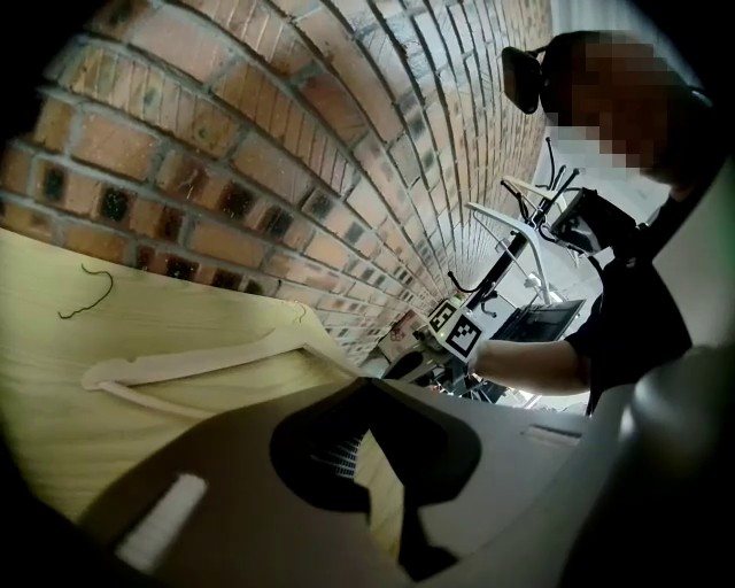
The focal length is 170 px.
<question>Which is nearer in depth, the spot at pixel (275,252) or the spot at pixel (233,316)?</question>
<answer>spot at pixel (233,316)</answer>
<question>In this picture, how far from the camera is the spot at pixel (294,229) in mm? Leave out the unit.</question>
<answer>260</answer>
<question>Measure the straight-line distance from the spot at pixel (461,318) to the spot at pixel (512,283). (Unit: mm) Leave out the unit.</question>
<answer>4559</answer>
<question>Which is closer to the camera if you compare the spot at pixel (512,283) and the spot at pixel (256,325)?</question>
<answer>spot at pixel (256,325)</answer>
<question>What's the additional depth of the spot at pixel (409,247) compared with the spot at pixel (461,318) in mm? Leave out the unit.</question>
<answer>292</answer>
